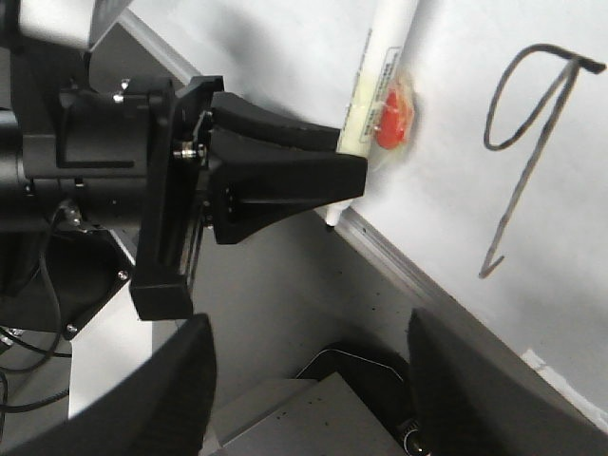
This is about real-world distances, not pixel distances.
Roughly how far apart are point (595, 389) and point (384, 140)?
0.454 ft

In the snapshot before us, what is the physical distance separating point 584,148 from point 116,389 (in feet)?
0.54

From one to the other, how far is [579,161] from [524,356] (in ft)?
0.32

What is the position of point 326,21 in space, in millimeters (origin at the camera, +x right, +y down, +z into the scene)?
(9, -99, 234)

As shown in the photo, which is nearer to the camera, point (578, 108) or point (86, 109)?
point (578, 108)

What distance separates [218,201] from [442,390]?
135mm

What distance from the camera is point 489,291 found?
0.708 feet

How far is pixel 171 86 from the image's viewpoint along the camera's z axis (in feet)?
0.65

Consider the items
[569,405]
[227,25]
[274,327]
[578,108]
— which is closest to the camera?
[578,108]

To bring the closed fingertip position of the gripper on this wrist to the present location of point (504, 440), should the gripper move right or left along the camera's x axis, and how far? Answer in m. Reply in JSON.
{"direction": "right", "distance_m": 0.026}

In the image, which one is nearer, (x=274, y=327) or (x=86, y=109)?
(x=86, y=109)

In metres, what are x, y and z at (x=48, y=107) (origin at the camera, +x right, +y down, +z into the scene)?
(-0.097, -0.041, 0.176)

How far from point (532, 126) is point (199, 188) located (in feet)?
0.43

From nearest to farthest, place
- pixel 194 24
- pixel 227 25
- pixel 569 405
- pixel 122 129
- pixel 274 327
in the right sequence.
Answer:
pixel 122 129 < pixel 569 405 < pixel 227 25 < pixel 194 24 < pixel 274 327

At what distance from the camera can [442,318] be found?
238mm

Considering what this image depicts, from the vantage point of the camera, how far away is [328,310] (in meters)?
0.96

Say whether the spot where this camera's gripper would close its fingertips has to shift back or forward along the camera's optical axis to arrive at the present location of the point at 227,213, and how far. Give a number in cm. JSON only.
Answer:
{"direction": "forward", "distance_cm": 9.0}

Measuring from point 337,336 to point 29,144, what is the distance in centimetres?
84.1

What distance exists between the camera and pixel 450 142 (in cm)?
20.4

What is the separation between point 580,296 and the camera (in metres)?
0.18

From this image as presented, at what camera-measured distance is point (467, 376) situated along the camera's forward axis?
81mm

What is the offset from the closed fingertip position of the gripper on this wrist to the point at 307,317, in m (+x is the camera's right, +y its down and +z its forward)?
(-0.002, 0.175, 0.846)

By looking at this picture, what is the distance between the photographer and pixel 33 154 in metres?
0.18

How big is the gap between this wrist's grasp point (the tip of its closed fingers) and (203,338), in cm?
2.9

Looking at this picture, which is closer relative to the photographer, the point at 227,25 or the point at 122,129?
the point at 122,129

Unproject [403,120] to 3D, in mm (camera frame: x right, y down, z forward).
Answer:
(43, -44, 208)

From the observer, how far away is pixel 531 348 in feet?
0.69
